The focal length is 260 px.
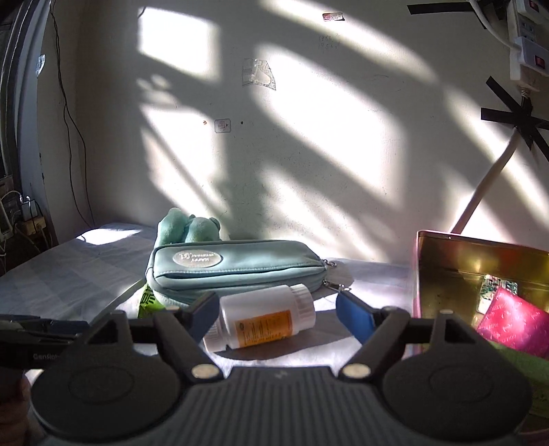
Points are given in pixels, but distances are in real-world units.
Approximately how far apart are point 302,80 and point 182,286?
12.87 inches

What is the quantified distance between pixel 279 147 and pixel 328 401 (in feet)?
1.264

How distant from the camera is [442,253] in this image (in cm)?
32.5

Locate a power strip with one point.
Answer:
[525, 51]

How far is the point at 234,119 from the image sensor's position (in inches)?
15.51

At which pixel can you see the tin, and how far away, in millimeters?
(480, 268), 301 millimeters

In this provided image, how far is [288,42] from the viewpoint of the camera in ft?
1.019

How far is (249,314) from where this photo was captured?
0.211 m

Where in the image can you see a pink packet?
[511, 323]

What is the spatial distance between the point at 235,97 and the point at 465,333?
0.432 metres

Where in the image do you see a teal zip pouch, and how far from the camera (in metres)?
(237,270), 0.281 metres

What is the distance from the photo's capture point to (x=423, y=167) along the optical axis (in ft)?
1.045

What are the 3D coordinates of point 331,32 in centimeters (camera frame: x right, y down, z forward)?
(7.4, -30.2, 28.3)

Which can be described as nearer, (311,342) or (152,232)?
(311,342)

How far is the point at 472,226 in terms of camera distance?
1.039ft

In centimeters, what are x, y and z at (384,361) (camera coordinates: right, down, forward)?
(2.9, 3.5, 6.2)

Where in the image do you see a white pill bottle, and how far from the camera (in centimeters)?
(260,317), 21.3 centimeters

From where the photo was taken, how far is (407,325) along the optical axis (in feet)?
0.265

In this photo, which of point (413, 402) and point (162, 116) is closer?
point (413, 402)

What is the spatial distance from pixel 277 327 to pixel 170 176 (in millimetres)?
413

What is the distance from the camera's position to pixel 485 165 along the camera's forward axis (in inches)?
10.86
